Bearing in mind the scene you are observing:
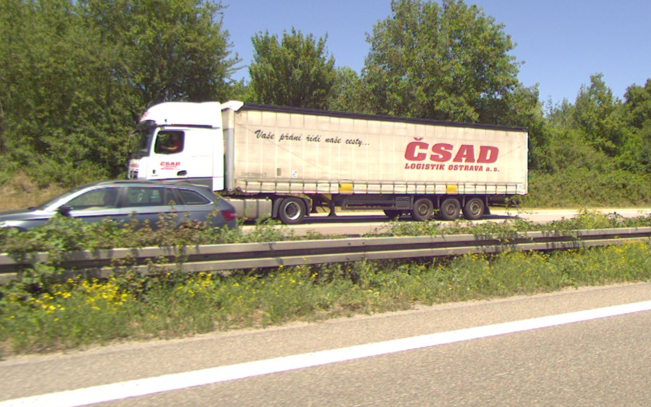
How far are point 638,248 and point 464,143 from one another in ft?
46.3

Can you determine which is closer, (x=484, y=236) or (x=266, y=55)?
(x=484, y=236)

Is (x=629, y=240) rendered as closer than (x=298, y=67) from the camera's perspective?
Yes

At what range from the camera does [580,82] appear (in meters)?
51.4

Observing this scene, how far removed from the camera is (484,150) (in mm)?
23831

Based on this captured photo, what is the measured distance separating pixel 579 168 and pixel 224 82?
2853 centimetres

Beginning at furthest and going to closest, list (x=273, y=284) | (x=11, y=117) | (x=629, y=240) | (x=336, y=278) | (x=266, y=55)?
(x=266, y=55) → (x=11, y=117) → (x=629, y=240) → (x=336, y=278) → (x=273, y=284)

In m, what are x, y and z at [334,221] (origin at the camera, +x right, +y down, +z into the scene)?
(0.21, 0.38, 12.27)

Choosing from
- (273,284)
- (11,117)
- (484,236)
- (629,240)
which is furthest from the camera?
(11,117)

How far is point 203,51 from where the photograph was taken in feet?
92.4

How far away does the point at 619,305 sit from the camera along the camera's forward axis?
262 inches

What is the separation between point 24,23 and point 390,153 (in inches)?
739

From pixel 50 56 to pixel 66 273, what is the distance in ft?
76.9

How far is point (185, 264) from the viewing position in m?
6.67

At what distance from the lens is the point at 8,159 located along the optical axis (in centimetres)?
2655

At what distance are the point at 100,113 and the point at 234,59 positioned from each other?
28.2 ft

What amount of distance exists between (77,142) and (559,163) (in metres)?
34.3

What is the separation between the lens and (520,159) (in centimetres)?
2489

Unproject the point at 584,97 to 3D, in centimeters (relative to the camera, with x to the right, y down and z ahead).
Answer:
(2452, -959, 5117)

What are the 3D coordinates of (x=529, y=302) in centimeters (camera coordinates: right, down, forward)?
(250, 116, 678)

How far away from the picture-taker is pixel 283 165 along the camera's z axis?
64.7 ft

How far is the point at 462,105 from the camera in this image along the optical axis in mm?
36791

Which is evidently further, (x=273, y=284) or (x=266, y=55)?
(x=266, y=55)
